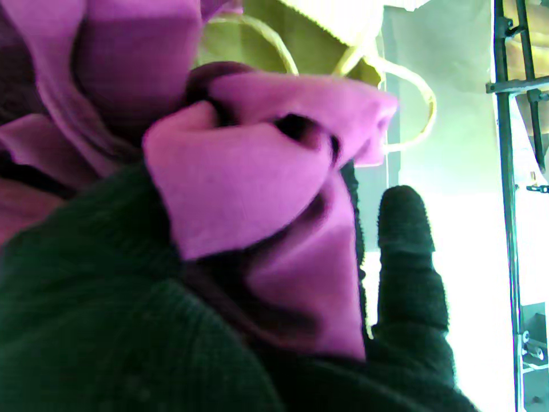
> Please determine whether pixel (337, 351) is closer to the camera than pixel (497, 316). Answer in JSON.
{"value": true}
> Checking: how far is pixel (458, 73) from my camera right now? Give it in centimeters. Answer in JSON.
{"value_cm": 59.5}
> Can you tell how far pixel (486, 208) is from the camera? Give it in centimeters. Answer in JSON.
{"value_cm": 61.2}
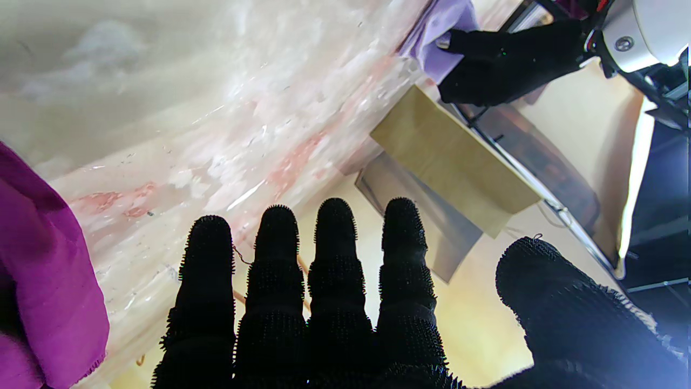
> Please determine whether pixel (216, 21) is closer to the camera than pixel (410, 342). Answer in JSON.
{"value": false}
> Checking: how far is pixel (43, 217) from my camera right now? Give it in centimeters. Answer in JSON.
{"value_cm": 10.0}
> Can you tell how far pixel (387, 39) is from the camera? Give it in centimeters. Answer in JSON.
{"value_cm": 25.1}
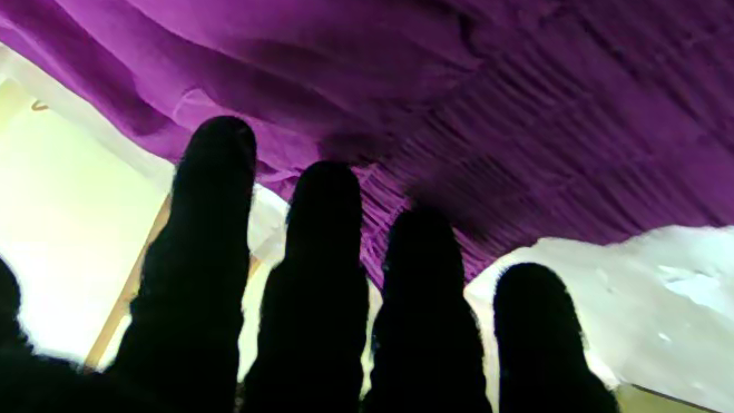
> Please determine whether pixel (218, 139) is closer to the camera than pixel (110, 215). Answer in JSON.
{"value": true}
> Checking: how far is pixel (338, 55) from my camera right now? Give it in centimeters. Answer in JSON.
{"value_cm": 11.4}
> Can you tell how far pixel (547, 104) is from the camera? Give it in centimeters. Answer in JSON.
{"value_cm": 10.4}
